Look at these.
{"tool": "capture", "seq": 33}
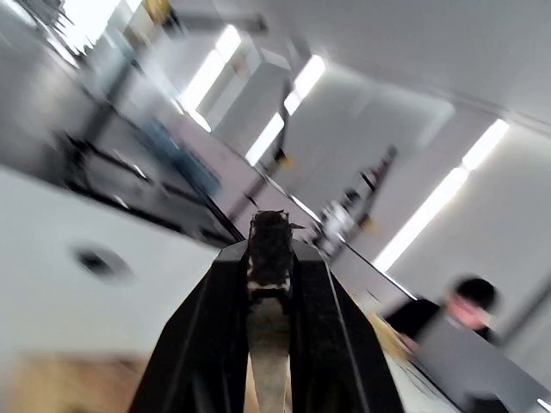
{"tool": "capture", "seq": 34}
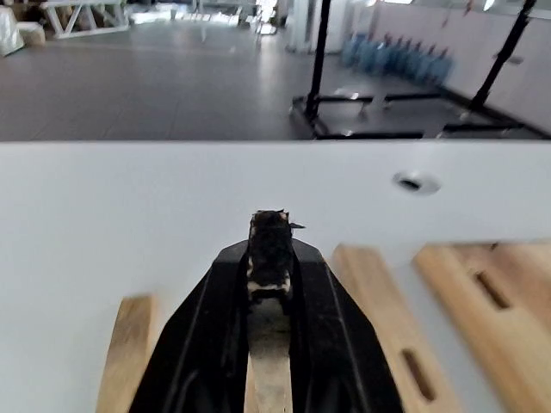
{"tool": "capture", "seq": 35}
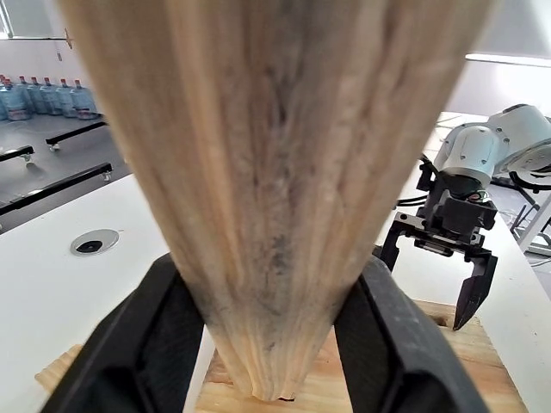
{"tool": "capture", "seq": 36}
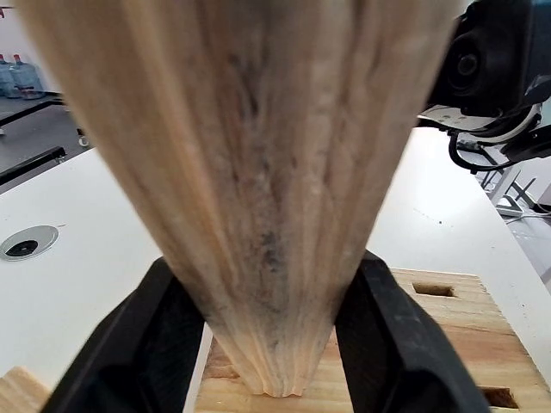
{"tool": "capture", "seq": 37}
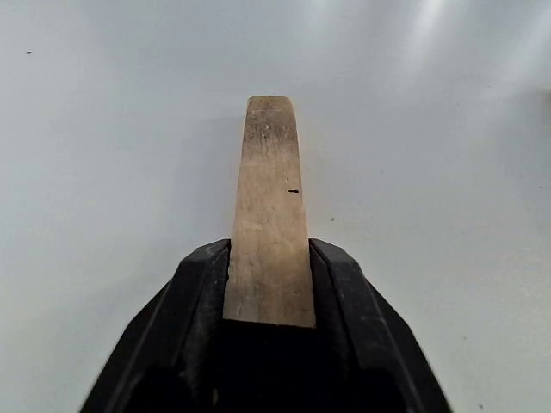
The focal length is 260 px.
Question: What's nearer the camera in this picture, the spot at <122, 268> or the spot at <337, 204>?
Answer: the spot at <122, 268>

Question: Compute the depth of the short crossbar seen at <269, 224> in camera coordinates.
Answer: Around 0.094 meters.

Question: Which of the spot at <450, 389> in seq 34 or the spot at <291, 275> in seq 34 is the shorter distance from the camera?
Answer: It's the spot at <291, 275> in seq 34.

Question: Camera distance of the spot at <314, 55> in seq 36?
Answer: It's about 0.033 meters away.

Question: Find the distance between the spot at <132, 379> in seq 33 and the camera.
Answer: Close to 0.183 meters.

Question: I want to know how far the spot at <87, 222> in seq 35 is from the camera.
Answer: I'd say 0.385 meters.

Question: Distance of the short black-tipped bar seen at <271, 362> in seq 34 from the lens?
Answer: It's 0.082 meters away.

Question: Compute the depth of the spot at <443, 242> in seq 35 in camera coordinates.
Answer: It's 0.259 meters away.

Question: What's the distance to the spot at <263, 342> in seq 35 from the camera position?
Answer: It's about 0.081 meters away.

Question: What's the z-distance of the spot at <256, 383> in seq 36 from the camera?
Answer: Maybe 0.106 meters.

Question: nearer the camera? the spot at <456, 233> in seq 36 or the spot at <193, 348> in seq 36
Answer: Going with the spot at <193, 348> in seq 36.

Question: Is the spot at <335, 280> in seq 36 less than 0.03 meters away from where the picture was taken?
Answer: no

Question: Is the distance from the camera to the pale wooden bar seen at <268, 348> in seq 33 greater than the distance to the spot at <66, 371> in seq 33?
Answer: no

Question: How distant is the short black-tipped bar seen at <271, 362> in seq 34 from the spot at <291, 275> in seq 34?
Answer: Straight line: 0.034 meters.

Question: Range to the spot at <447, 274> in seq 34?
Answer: 0.215 meters.

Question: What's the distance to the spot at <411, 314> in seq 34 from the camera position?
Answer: Approximately 0.188 meters.

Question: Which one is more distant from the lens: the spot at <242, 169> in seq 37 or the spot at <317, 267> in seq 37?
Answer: The more distant is the spot at <242, 169> in seq 37.

